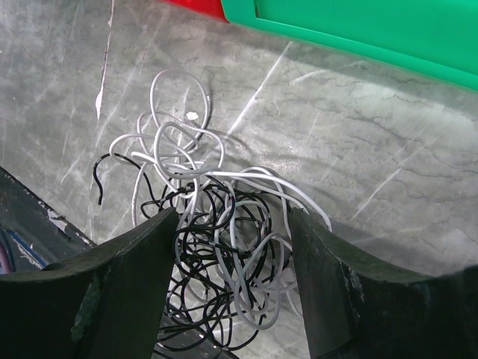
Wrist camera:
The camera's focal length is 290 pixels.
Input: is the green plastic bin at (423, 37) on the gripper's right side
Output: Yes
Input: Compute the depth of the green plastic bin at (423, 37) in camera coordinates. Measure in cm. Digits only.
Output: 8.2
